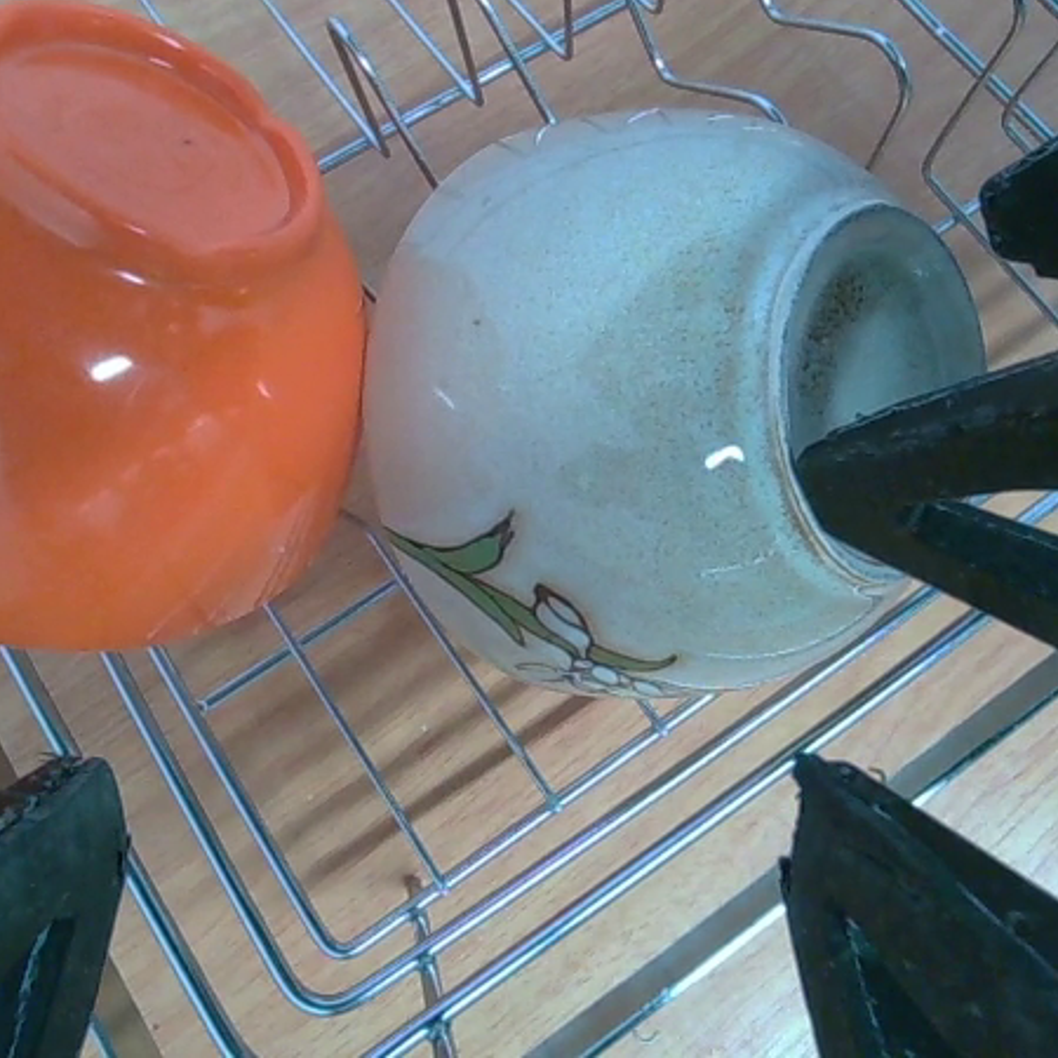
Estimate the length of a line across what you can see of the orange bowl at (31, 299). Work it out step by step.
Actual span: about 9.6 cm
Edge pixels: (31, 1), (31, 645)
Span in the image = 645 - 1 = 644 px
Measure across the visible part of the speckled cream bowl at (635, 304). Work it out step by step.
Actual span: about 9.8 cm
Edge pixels: (546, 682), (760, 122)
Span in the image = sqrt((760 - 546)^2 + (682 - 122)^2) = 599 px
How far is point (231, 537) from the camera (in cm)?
14.1
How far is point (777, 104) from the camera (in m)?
0.290
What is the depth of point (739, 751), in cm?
23.3
